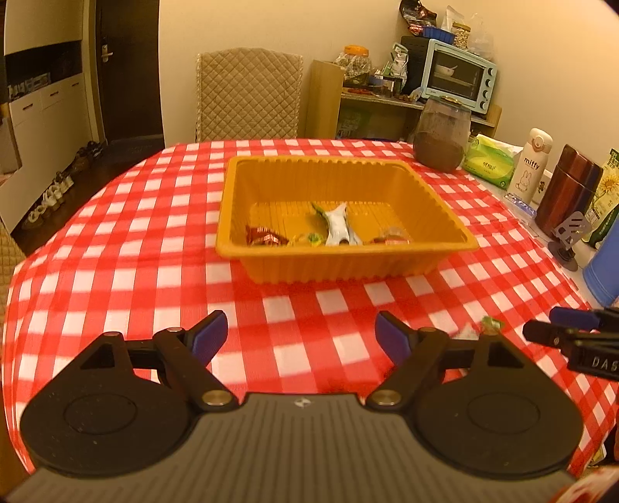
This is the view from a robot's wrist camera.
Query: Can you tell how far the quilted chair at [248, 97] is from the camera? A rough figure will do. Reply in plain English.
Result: Close to 105 cm.
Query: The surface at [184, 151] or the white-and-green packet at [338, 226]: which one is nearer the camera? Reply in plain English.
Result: The white-and-green packet at [338, 226] is closer.
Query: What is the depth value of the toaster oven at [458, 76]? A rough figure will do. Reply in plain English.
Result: The depth is 107 cm.
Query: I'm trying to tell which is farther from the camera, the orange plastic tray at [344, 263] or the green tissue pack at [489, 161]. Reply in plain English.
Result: the green tissue pack
